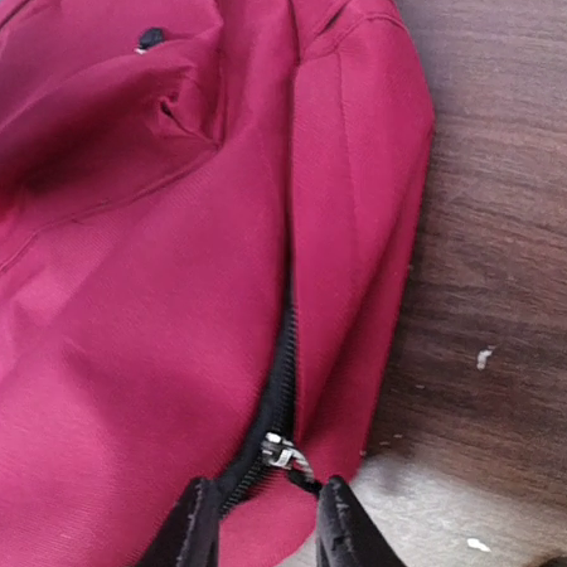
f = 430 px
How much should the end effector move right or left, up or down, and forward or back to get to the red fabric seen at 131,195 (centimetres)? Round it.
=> left: 5, up: 5, forward: 10
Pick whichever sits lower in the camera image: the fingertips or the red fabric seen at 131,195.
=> the fingertips
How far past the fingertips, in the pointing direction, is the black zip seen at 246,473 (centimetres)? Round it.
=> 1
